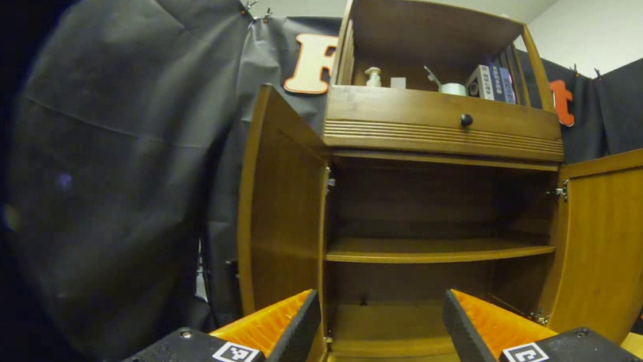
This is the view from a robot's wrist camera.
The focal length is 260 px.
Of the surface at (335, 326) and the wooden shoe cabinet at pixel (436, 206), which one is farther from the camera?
the wooden shoe cabinet at pixel (436, 206)
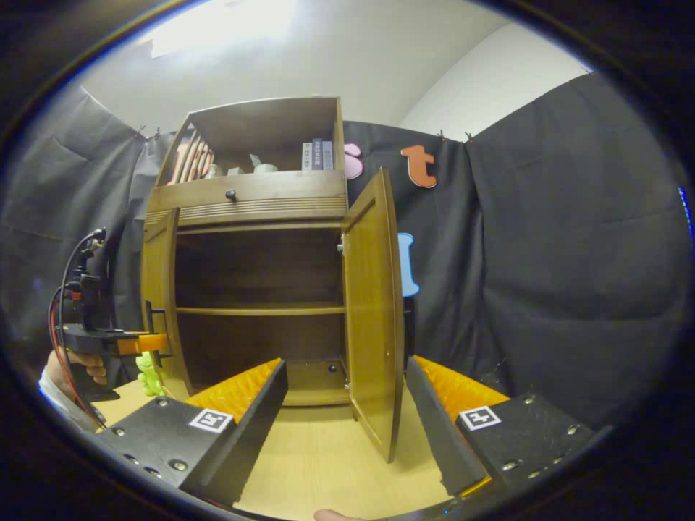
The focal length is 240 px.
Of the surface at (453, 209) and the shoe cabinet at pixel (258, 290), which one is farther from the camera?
the surface at (453, 209)
